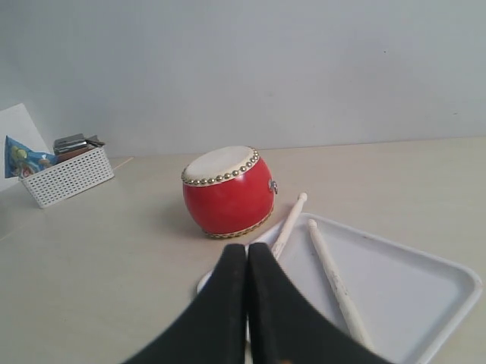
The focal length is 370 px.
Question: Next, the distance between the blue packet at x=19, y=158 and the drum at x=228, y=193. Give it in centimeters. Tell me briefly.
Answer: Somewhere around 69.2 cm.

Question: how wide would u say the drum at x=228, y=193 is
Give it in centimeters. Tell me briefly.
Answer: Looks like 13.5 cm.

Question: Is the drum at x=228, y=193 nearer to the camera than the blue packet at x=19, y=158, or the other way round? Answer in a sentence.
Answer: The drum is in front.

